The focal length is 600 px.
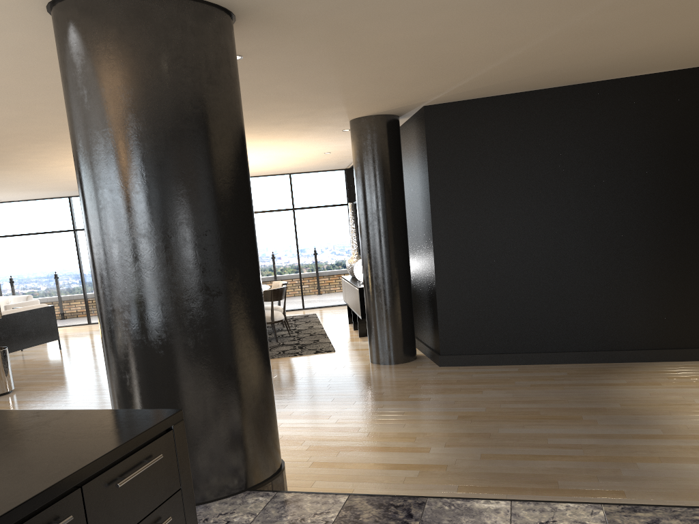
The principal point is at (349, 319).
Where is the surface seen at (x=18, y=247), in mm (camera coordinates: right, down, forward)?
(-6990, -1528, 12710)

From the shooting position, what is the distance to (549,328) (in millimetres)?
6186

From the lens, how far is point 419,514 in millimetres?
2827

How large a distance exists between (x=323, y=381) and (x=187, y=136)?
380cm

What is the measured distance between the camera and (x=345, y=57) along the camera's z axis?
4162 millimetres

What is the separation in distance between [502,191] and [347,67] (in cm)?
235

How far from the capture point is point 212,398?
3.12m

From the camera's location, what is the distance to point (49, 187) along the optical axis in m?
10.6

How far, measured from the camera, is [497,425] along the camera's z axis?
4.57 meters

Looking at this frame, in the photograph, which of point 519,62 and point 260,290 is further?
point 519,62

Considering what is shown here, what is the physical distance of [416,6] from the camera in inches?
130

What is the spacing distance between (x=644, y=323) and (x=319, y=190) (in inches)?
296

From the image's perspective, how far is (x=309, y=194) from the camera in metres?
12.0

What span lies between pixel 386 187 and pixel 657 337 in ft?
10.3

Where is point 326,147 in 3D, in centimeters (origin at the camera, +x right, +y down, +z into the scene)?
(-33, -246, 859)

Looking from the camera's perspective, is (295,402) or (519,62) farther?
(295,402)

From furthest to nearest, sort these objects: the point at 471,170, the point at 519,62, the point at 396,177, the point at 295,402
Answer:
1. the point at 396,177
2. the point at 471,170
3. the point at 295,402
4. the point at 519,62

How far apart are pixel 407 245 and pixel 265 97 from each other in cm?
239

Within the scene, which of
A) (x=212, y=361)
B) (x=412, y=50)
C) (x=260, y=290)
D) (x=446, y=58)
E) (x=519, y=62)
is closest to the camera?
(x=212, y=361)

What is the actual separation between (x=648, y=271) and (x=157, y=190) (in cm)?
483

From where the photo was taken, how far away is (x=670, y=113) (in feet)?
18.3

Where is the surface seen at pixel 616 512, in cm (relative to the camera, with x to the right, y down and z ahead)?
(119, 86, 269)

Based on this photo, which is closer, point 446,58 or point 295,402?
point 446,58
